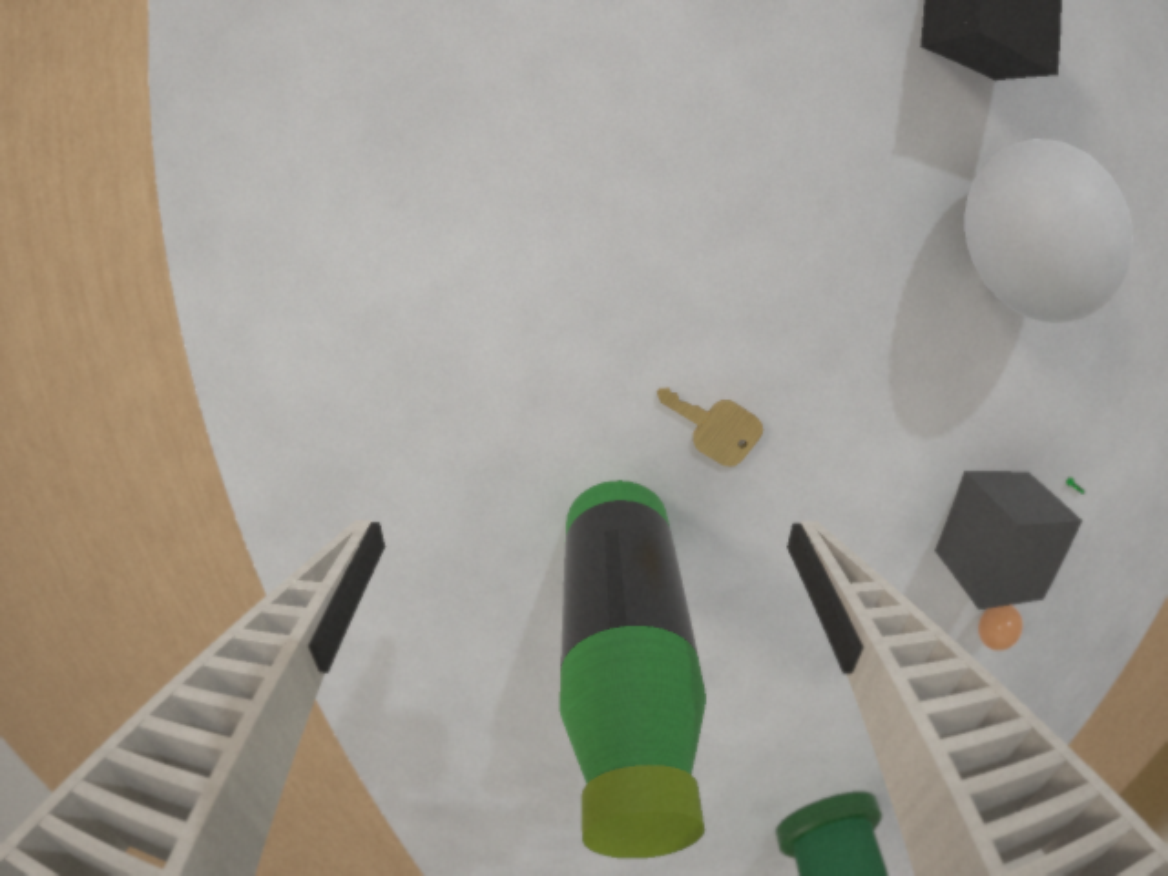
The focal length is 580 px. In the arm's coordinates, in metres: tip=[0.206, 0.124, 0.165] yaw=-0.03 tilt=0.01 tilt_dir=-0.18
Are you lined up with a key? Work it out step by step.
Key: pixel (718, 427)
Spot straight below the gripper: (584, 377)
Error right in the image ≈ 0.052 m
Error up in the image ≈ -0.018 m
Image right, in the arm's axes = (cos(yaw), sin(yaw)) = (cos(-0.03), sin(-0.03)) = (1.000, -0.030)
Image up, in the arm's axes = (-sin(yaw), cos(yaw)) = (0.030, 1.000)
Move = error right × image right + error up × image up = 0.052 × (1.000, -0.030) + (-0.018) × (0.030, 1.000) = (0.051, -0.020) m
Target = tip + move = (0.206, 0.124) + (0.051, -0.020) = (0.257, 0.104) m
Length of the move = √(0.051² + (-0.020)²) = 0.055 m
Lined up (within 0.02 m)? 0.055 ≥ 0.02, so no
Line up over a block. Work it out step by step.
Block: pixel (995, 35)
Spot straight below the gripper: (584, 377)
Error right in the image ≈ 0.131 m
Error up in the image ≈ 0.135 m
Image right, in the arm's axes = (cos(yaw), sin(yaw)) = (cos(-0.03), sin(-0.03)) = (1.000, -0.030)
Image up, in the arm's axes = (-sin(yaw), cos(yaw)) = (0.030, 1.000)
Move = error right × image right + error up × image up = 0.131 × (1.000, -0.030) + 0.135 × (0.030, 1.000) = (0.135, 0.131) m
Target = tip + move = (0.206, 0.124) + (0.135, 0.131) = (0.341, 0.255) m
Length of the move = √(0.135² + 0.131²) = 0.188 m
Lined up to begin with (within 0.02 m)? 0.188 ≥ 0.02, so no
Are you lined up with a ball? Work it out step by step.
Ball: pixel (1048, 230)
Spot straight below the gripper: (584, 377)
Error right in the image ≈ 0.142 m
Error up in the image ≈ 0.073 m
Image right, in the arm's axes = (cos(yaw), sin(yaw)) = (cos(-0.03), sin(-0.03)) = (1.000, -0.030)
Image up, in the arm's axes = (-sin(yaw), cos(yaw)) = (0.030, 1.000)
Move = error right × image right + error up × image up = 0.142 × (1.000, -0.030) + 0.073 × (0.030, 1.000) = (0.144, 0.069) m
Target = tip + move = (0.206, 0.124) + (0.144, 0.069) = (0.350, 0.193) m
Length of the move = √(0.144² + 0.069²) = 0.160 m
Lined up (within 0.02 m)? 0.160 ≥ 0.02, so no
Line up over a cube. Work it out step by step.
Cube: pixel (1006, 537)
Spot straight below the gripper: (584, 377)
Error right in the image ≈ 0.178 m
Error up in the image ≈ -0.052 m
Image right, in the arm's axes = (cos(yaw), sin(yaw)) = (cos(-0.03), sin(-0.03)) = (1.000, -0.030)
Image up, in the arm's axes = (-sin(yaw), cos(yaw)) = (0.030, 1.000)
Move = error right × image right + error up × image up = 0.178 × (1.000, -0.030) + (-0.052) × (0.030, 1.000) = (0.176, -0.057) m
Target = tip + move = (0.206, 0.124) + (0.176, -0.057) = (0.382, 0.067) m
Length of the move = √(0.176² + (-0.057)²) = 0.185 m
Lined up to begin with (within 0.02 m)? 0.185 ≥ 0.02, so no
